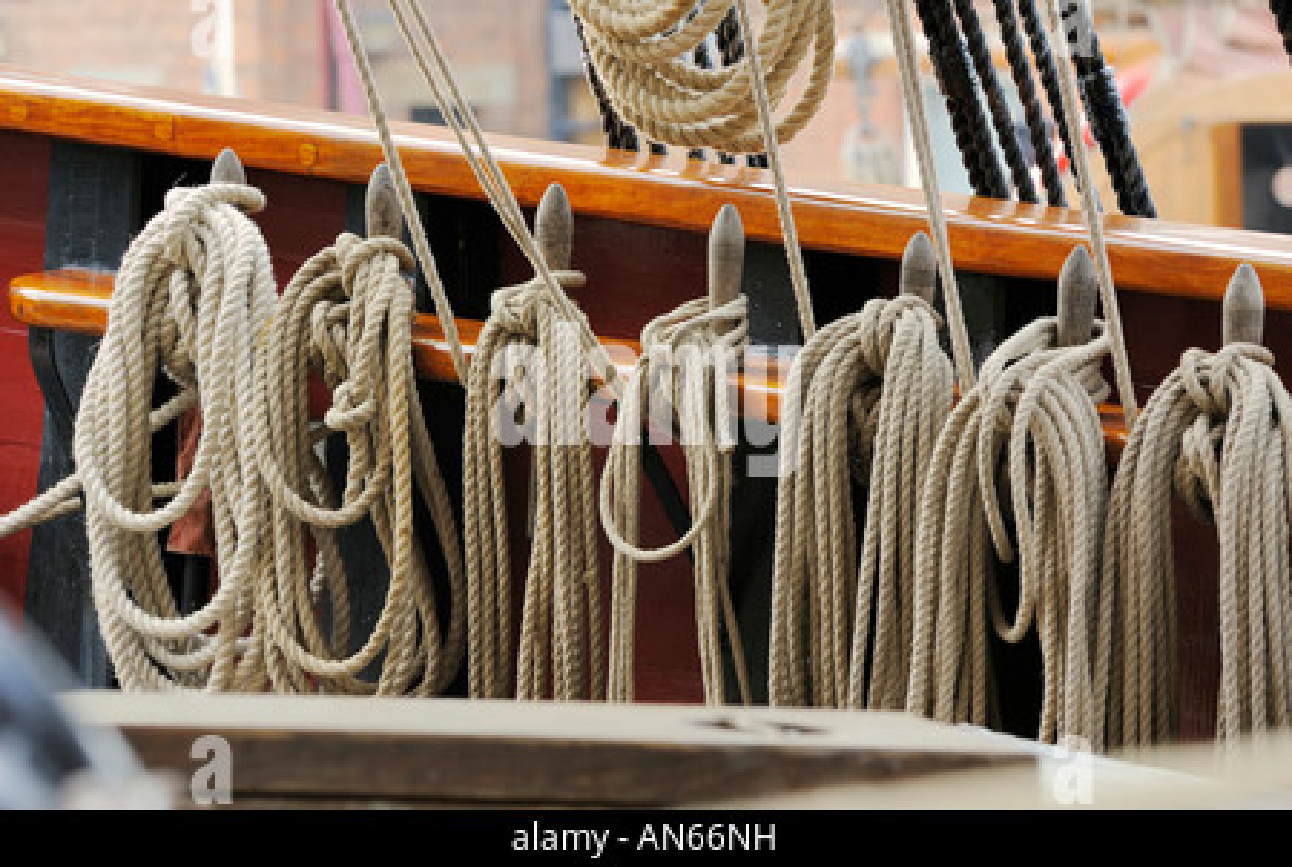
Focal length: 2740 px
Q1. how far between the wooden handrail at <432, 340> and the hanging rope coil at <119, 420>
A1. 1.4 feet.

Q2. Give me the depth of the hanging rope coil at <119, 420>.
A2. 12.3 feet.

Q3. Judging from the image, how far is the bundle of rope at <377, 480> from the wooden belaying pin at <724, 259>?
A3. 1.8 feet.

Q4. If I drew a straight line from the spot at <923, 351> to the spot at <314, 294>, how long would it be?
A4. 2.8 feet.

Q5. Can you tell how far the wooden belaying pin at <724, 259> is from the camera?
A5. 11.8 feet.

